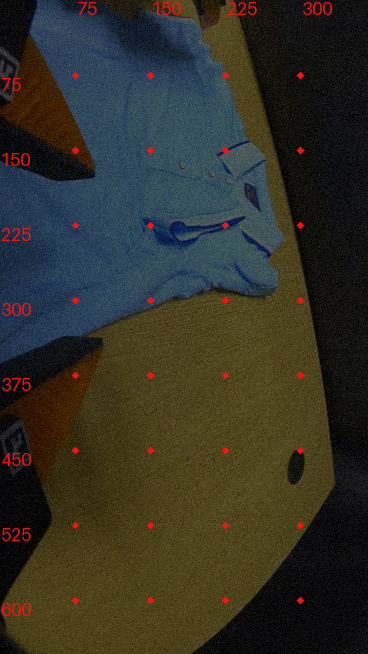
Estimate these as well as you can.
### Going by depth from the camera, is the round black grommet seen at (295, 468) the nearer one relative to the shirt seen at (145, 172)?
no

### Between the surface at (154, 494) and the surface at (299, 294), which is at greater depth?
the surface at (299, 294)

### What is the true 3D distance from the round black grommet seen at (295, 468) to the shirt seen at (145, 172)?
approximately 0.445 metres

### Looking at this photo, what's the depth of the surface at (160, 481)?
approximately 0.265 metres

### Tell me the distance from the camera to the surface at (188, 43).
approximately 0.333 metres

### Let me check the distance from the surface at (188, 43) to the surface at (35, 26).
approximately 0.269 metres

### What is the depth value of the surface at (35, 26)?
approximately 0.178 metres

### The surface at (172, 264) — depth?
approximately 0.291 metres

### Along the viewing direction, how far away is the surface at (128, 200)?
approximately 0.265 metres

